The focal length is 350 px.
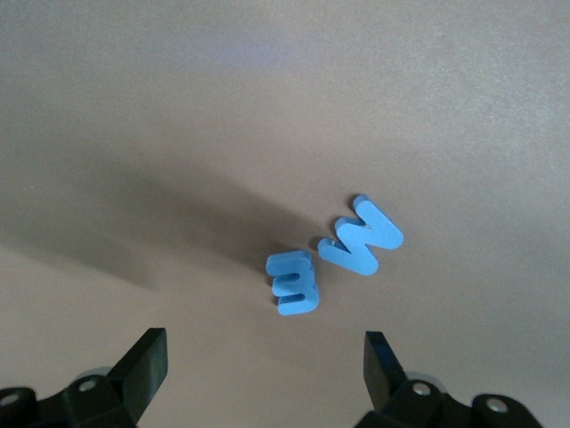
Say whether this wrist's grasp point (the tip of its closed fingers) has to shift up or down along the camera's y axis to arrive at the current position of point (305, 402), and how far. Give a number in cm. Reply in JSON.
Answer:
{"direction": "down", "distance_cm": 6.6}

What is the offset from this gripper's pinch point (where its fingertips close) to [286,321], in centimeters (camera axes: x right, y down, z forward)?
(0.9, 0.0, 4.3)

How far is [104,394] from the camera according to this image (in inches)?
3.95

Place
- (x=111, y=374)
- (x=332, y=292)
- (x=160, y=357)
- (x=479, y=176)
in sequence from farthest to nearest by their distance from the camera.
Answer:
(x=332, y=292) → (x=479, y=176) → (x=160, y=357) → (x=111, y=374)

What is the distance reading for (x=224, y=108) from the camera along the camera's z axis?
0.510 ft

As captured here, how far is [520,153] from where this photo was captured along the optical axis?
0.159 meters

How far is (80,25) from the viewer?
0.143 meters

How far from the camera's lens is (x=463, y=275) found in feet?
0.619

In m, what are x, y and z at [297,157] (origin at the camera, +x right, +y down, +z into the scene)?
(0.005, -0.029, 0.164)

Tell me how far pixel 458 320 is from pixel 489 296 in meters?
0.023

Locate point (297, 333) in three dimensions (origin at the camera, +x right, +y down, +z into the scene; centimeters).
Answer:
(0.6, 7.1, 21.2)

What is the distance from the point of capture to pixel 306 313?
0.671 ft

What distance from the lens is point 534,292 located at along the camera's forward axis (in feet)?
0.630

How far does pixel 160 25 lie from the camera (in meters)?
0.142

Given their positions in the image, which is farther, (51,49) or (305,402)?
(305,402)

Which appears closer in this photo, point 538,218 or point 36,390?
point 538,218

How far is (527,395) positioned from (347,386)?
11.9 centimetres

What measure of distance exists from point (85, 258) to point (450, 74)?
207 millimetres

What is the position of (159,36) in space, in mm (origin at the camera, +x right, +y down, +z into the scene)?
(-54, -76, 143)

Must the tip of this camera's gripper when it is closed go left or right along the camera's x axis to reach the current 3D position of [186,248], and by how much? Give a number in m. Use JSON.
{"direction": "left", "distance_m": 0.045}

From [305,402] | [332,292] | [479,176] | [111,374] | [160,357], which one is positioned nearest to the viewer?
[111,374]

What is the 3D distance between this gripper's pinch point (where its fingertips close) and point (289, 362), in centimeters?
6.7

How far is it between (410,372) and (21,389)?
20.4 cm

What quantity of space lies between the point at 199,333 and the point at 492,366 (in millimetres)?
186

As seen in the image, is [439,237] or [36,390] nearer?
[439,237]

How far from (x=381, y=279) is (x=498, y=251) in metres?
0.062

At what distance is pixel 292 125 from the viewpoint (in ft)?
0.517
